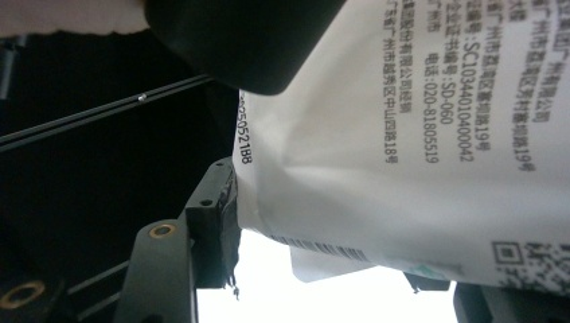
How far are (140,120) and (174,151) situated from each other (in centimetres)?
14.6

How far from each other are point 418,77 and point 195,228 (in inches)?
2.67

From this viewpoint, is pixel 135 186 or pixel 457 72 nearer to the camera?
pixel 457 72

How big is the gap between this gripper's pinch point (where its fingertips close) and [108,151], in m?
0.94

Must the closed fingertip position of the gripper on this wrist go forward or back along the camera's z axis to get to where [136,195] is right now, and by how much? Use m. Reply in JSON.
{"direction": "forward", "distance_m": 0.802}

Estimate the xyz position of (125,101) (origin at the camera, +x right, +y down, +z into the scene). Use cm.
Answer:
(-50.4, -18.9, 92.3)

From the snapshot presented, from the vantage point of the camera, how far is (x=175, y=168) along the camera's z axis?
100.6 cm

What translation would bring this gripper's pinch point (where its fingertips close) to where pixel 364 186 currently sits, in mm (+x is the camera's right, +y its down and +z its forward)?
(11, 0, -42)

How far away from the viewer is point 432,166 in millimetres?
63

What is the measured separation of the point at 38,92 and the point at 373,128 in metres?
1.01

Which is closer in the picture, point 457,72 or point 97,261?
point 457,72

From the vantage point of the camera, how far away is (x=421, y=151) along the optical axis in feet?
0.21

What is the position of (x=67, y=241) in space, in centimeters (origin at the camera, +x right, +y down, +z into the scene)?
(-59.3, 22.1, 79.4)

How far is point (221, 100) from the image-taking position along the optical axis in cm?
115.8

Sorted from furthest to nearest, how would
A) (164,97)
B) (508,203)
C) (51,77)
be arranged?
(164,97) → (51,77) → (508,203)

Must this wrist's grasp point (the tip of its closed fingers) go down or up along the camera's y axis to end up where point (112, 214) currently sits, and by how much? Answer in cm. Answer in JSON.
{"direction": "down", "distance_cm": 15.3}

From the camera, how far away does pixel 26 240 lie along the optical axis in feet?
2.45

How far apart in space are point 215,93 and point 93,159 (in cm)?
48.8

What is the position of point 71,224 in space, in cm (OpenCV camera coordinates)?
(-58.9, 17.5, 80.3)

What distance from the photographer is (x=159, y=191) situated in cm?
96.2

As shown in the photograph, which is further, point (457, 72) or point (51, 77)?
point (51, 77)

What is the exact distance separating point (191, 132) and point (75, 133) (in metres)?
0.35

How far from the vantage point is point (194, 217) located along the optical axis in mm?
82

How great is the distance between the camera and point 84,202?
2.708 ft

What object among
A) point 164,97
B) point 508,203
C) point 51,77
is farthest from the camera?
point 164,97

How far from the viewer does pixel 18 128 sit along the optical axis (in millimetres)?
754

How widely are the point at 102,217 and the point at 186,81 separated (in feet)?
1.75
